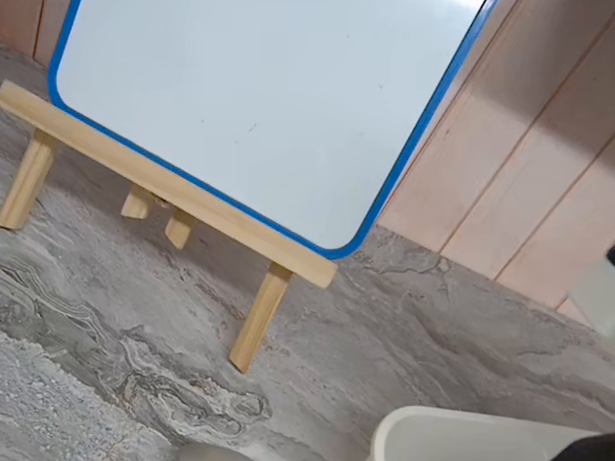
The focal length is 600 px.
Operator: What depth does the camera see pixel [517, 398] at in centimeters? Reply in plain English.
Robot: 50.7 centimeters, roughly.
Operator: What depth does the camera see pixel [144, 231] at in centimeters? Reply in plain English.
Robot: 44.2 centimeters, roughly.
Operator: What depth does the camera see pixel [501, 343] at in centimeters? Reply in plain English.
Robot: 55.9 centimeters, roughly.
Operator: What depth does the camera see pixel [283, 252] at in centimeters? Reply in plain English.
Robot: 34.9 centimeters, roughly.
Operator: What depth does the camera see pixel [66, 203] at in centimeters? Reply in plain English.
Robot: 42.3 centimeters, roughly.
